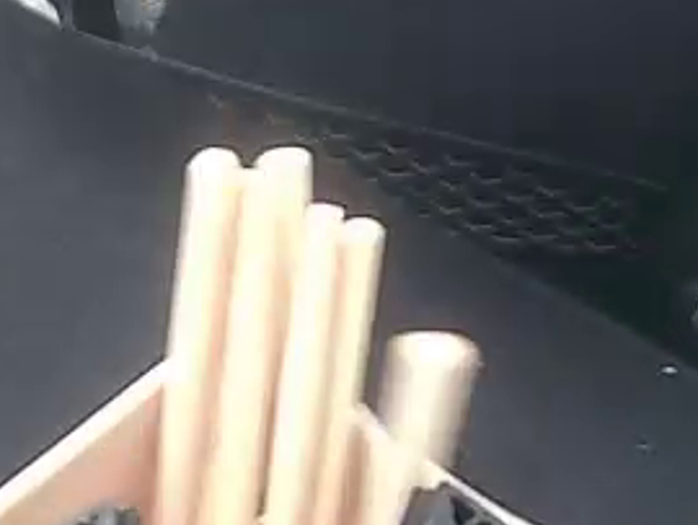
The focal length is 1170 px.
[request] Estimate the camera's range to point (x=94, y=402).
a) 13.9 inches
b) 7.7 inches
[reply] a) 13.9 inches
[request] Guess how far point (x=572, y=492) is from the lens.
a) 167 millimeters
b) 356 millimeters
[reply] b) 356 millimeters
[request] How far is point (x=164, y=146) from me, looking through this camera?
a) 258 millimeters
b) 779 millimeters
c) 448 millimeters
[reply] c) 448 millimeters
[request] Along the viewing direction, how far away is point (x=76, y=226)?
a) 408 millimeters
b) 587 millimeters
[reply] a) 408 millimeters
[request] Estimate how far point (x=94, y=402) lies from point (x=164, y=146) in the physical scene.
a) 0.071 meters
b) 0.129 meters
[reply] b) 0.129 meters
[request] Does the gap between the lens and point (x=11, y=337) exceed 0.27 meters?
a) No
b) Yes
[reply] b) Yes
